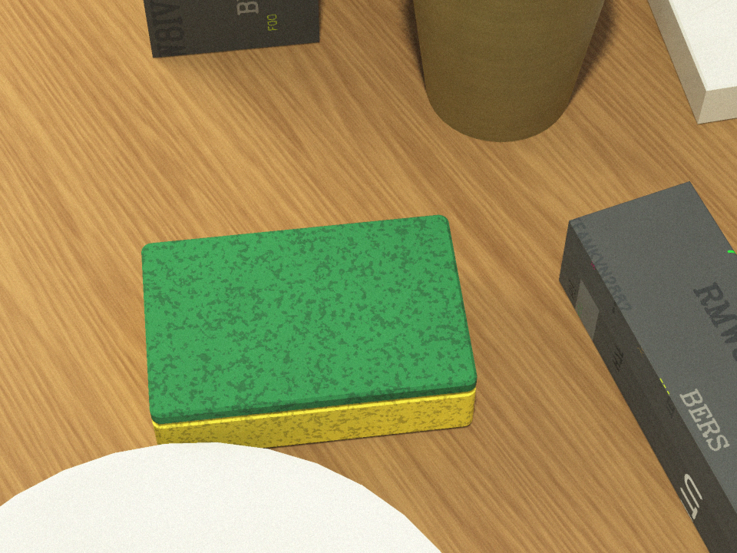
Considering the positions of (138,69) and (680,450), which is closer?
(680,450)

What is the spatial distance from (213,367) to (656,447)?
0.149 metres

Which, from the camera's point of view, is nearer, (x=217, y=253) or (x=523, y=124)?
(x=217, y=253)

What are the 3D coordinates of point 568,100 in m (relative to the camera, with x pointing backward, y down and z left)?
(-0.624, -0.067, -0.077)

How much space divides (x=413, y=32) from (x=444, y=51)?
7.2 centimetres

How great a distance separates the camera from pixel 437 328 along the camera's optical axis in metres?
0.535

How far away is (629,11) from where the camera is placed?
25.84 inches

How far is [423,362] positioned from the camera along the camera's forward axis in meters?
0.528

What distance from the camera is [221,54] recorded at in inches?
25.33

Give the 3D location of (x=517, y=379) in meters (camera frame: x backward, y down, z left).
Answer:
(-0.559, 0.036, -0.051)

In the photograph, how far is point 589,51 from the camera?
644mm

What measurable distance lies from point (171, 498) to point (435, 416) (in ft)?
0.298

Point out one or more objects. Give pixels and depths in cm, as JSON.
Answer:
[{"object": "sponge", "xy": [307, 334], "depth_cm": 53.4}]

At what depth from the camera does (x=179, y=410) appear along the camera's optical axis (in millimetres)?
518

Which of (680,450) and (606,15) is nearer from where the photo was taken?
(680,450)

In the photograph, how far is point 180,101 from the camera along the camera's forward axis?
2.066 feet

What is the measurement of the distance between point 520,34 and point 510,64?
18 millimetres

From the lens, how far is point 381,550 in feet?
1.657
